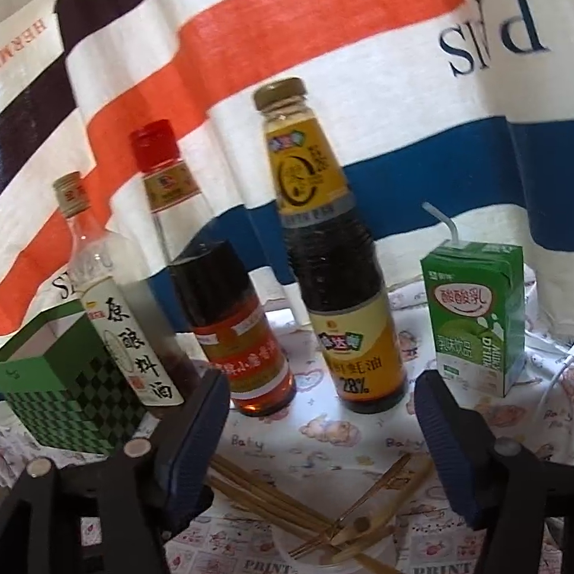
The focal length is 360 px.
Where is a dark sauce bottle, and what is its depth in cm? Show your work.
Position in the image: (337, 296)
Opposite edges: (289, 260), (368, 232)
Apparent size = √((368 − 289)² + (260 − 232)²) = 84 px
True size ≈ 5.4 cm
Depth = focal length × true size ÷ apparent size = 360 × 5.4 ÷ 84 = 23.1 cm
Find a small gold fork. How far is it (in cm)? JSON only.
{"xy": [367, 496], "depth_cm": 26.6}
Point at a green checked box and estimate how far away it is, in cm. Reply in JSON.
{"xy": [69, 386], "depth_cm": 26.1}
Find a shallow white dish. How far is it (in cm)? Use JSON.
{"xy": [308, 560], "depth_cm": 20.7}
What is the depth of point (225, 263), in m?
0.264
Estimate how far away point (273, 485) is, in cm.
30.9
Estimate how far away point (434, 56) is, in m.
0.201
